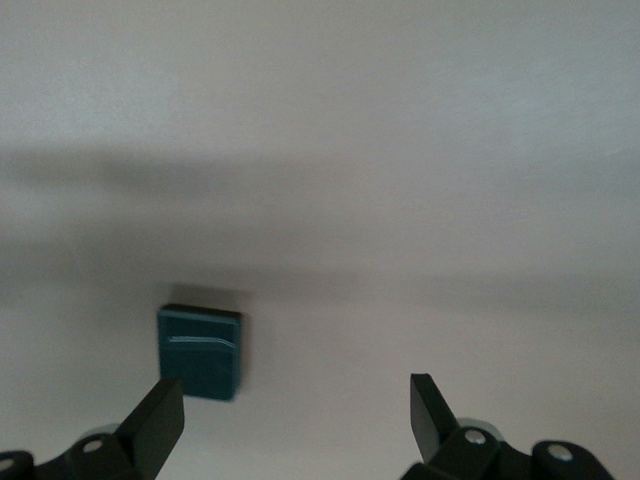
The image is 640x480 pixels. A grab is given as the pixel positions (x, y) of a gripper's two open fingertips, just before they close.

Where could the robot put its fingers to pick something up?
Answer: [[178, 373], [220, 299]]

